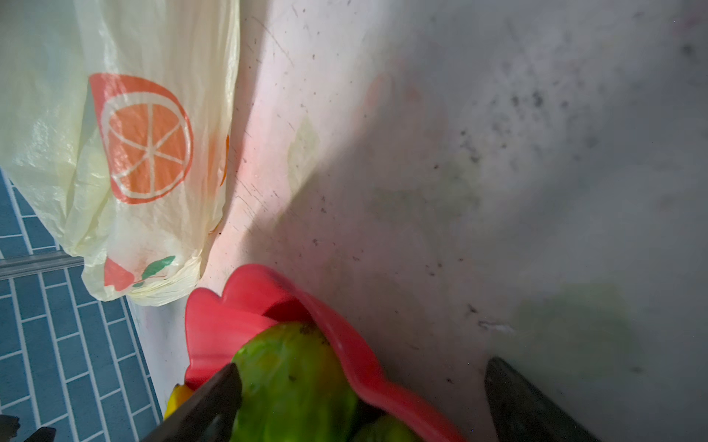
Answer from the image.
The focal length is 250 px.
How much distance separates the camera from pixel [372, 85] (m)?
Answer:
Looks like 0.110 m.
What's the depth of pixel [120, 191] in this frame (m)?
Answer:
Somewhere near 0.134 m.
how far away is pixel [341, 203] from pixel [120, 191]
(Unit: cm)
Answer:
Approximately 12.0 cm.
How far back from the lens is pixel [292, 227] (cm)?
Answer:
Somewhere near 15.9 cm.
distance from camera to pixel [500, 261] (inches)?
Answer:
Close to 3.4 in.
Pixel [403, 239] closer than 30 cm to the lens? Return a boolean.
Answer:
True
